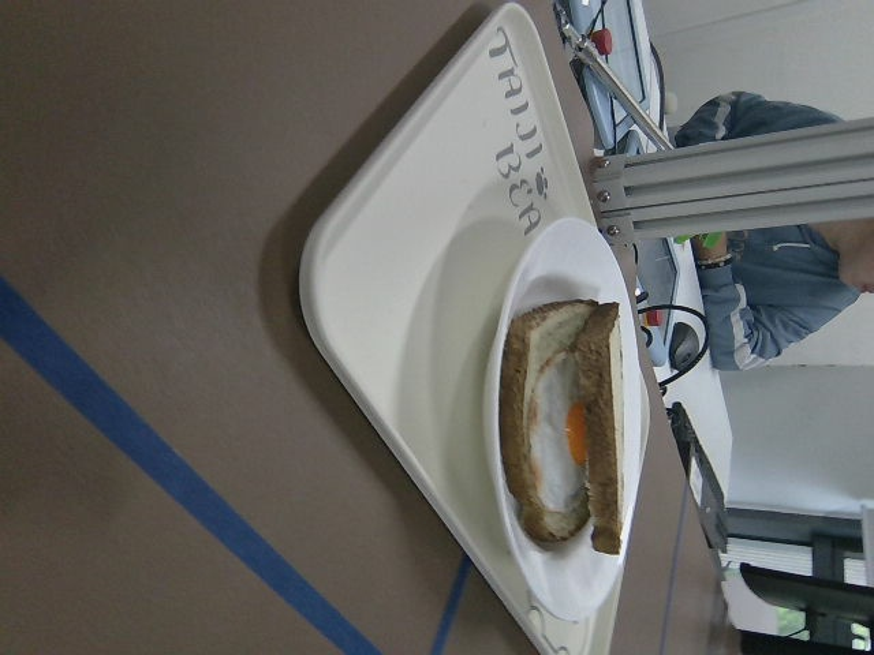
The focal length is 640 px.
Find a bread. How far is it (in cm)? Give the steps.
Location: (575, 333)
Edges: (559, 302), (559, 541)
Size in the image = 541 - 302 = 239 px
Real size ~ 13.2 cm
Distance from the camera = focal length * real size / size in the image = 640 * 13.2 / 239 = 35.3 cm
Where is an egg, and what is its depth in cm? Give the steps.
Location: (556, 412)
Edges: (553, 355), (561, 511)
Size in the image = sqrt((561 - 553)**2 + (511 - 355)**2) = 156 px
Real size ~ 8.7 cm
Distance from the camera = focal length * real size / size in the image = 640 * 8.7 / 156 = 35.7 cm
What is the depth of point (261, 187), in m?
0.211
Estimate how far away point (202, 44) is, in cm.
19.3
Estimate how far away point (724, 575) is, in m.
0.899
